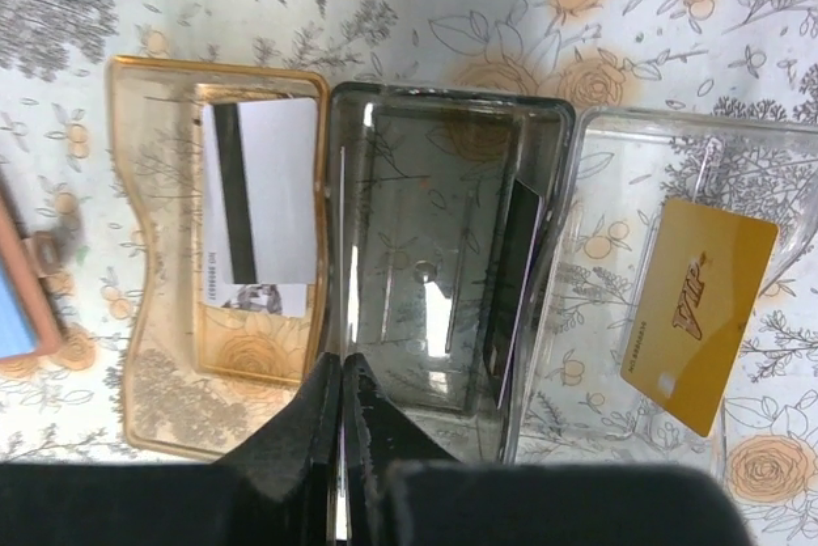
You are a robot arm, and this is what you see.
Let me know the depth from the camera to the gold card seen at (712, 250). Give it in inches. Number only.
8.5

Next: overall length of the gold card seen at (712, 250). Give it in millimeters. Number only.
84

